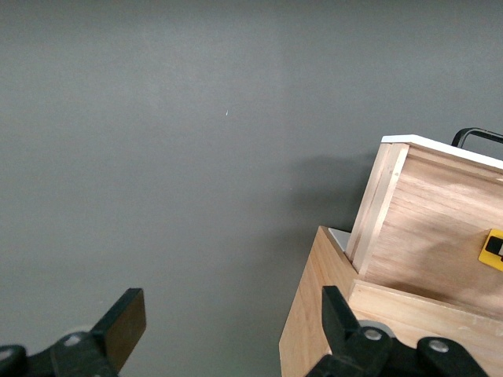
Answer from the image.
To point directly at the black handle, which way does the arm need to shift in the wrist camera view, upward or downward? up
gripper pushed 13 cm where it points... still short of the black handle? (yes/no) yes
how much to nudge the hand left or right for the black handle right 26.1 cm
